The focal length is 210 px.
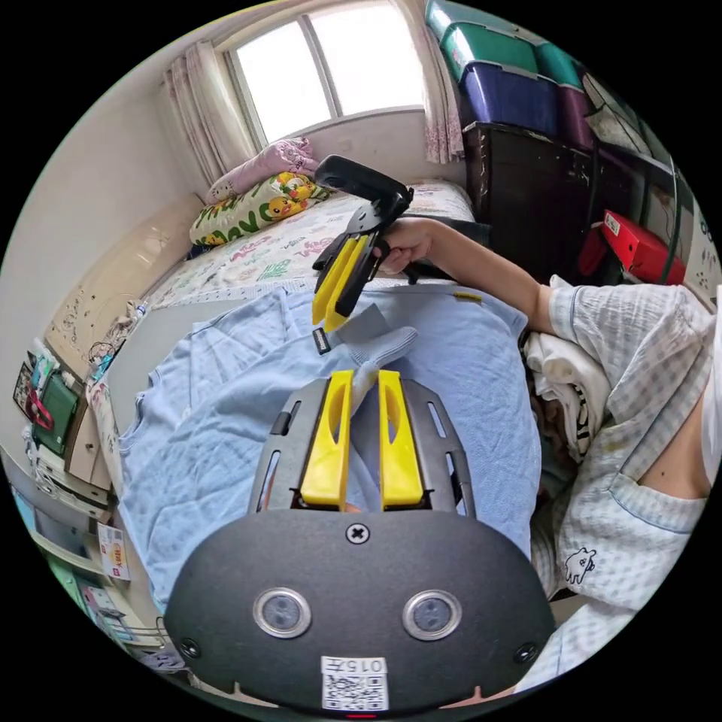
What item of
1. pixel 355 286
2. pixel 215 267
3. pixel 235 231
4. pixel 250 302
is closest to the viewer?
pixel 355 286

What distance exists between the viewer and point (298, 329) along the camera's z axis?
1.271 feet

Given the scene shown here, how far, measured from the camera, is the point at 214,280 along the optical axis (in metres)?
0.827

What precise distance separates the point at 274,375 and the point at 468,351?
297 mm

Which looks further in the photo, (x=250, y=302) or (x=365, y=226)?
(x=250, y=302)

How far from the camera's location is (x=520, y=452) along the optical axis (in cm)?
21.3

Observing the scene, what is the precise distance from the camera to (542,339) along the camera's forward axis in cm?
34.8

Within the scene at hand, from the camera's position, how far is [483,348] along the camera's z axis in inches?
11.60

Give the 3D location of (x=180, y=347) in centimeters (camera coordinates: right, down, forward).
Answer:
(-55.6, -6.5, 49.6)

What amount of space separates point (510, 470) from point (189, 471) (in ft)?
1.575

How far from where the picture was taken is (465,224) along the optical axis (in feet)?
1.811

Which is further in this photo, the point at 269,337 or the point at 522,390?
the point at 269,337

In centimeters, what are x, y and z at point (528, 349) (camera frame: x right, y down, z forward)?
(36.2, -4.2, 37.7)

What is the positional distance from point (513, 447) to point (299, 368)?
31.9cm

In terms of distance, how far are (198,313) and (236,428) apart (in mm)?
622

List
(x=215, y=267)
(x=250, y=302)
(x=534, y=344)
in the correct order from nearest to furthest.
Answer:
1. (x=534, y=344)
2. (x=250, y=302)
3. (x=215, y=267)

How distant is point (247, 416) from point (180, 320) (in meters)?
0.767

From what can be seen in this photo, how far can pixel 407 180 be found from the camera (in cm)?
134.7

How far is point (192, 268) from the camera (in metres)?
1.290

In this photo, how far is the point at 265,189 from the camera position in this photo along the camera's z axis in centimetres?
111.7

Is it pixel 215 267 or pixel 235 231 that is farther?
pixel 235 231

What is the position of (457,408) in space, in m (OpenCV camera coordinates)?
(0.119, 0.050, 0.248)

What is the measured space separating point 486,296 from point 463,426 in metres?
0.267
